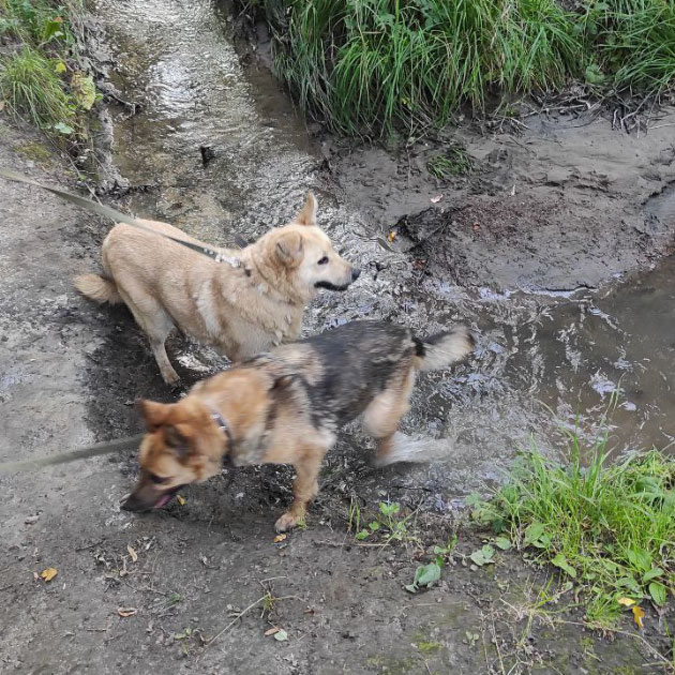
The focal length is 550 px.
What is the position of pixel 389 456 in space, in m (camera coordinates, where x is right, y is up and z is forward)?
(0.35, -0.81, 3.71)

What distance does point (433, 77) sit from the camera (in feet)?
19.1

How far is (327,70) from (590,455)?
4924 mm

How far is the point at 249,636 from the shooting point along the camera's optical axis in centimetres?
257

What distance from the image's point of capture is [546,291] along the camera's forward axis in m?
4.92

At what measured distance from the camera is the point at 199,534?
10.2 feet

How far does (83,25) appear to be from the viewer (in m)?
7.23

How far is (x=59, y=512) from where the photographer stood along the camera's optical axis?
119 inches

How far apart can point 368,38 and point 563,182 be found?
2.55 m

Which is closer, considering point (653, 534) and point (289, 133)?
point (653, 534)

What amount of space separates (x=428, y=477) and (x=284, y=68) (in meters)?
5.32

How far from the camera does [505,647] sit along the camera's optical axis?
8.18ft

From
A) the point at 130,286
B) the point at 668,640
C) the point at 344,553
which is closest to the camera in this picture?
the point at 668,640

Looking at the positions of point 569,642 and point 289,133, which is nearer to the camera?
point 569,642

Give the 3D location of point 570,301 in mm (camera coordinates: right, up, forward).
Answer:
(2050, 316, 4840)

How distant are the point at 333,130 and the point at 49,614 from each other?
5.36 meters

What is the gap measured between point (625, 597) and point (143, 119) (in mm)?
6591

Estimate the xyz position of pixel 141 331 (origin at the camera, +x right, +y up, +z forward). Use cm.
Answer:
(-156, 5, 439)

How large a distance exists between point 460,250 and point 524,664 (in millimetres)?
3558

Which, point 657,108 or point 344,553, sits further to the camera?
point 657,108

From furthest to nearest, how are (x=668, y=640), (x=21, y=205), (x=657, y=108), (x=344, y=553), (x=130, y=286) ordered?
(x=657, y=108) > (x=21, y=205) > (x=130, y=286) > (x=344, y=553) > (x=668, y=640)

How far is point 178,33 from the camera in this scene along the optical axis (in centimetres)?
787

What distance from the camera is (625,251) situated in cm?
510
